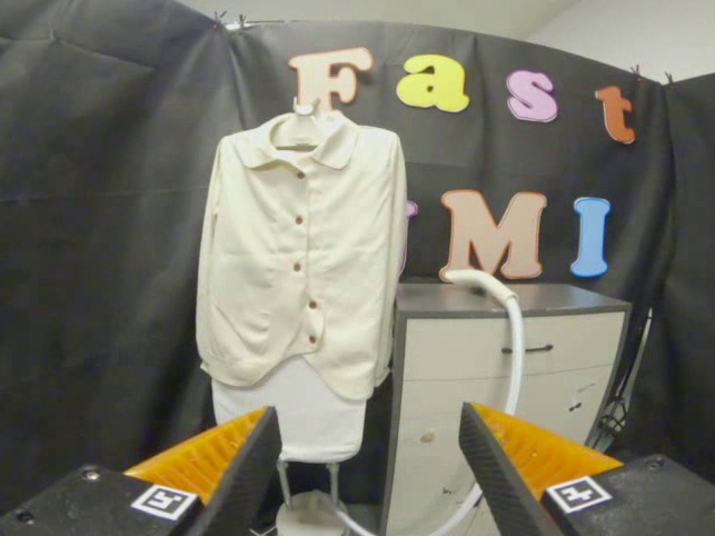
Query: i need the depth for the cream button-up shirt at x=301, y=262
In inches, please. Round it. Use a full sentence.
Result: The cream button-up shirt at x=301, y=262 appears at a camera distance of 28 in.
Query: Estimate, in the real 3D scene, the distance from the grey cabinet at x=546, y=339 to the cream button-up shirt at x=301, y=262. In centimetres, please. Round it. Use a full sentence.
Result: The grey cabinet at x=546, y=339 and the cream button-up shirt at x=301, y=262 are 54 cm apart.
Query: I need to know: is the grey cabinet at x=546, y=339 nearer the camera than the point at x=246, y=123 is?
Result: yes
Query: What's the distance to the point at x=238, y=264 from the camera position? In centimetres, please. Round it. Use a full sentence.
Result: Seen from the camera, the point at x=238, y=264 lies at a depth of 73 cm.
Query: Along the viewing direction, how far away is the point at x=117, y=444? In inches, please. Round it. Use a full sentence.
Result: The point at x=117, y=444 is at a depth of 25 in.
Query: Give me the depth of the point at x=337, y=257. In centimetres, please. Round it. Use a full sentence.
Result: The distance from the camera to the point at x=337, y=257 is 72 cm.
